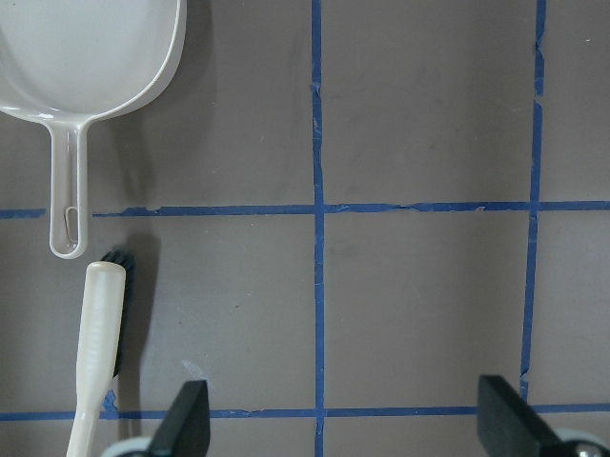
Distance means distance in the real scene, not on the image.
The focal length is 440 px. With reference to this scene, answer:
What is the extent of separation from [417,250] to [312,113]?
7.50 inches

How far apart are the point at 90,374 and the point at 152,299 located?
0.318 ft

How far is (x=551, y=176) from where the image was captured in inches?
19.06

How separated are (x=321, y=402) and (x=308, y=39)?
405mm

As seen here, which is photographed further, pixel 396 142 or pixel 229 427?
pixel 229 427

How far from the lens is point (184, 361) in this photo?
51.0 cm

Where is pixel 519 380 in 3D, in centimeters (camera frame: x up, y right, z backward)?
(-17.6, 24.7, -51.3)

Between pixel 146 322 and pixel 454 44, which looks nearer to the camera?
pixel 454 44

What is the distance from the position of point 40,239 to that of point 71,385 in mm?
173

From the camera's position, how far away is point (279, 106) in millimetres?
475

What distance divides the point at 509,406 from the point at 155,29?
47.7 cm

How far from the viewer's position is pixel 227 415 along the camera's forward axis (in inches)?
20.42

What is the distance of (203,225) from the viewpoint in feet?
1.612

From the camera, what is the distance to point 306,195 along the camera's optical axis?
48.7 centimetres

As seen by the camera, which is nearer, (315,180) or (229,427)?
(315,180)

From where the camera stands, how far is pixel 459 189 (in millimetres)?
486

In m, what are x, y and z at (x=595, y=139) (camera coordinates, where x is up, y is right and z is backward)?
(0.097, 0.313, -0.479)

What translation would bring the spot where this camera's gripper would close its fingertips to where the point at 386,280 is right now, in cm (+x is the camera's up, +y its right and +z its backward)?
(-0.1, 7.8, -33.8)

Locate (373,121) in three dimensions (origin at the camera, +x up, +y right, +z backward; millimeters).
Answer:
(115, 71, -476)

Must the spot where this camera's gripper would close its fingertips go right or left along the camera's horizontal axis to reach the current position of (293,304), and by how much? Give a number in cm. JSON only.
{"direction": "left", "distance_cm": 2.7}

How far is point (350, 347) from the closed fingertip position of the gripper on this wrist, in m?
0.359

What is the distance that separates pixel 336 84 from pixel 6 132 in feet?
1.189

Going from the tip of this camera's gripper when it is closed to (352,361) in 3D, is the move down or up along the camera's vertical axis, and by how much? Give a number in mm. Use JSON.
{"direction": "down", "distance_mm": 95}

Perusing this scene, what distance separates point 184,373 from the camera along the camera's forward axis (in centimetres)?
51.2

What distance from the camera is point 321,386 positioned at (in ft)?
1.686
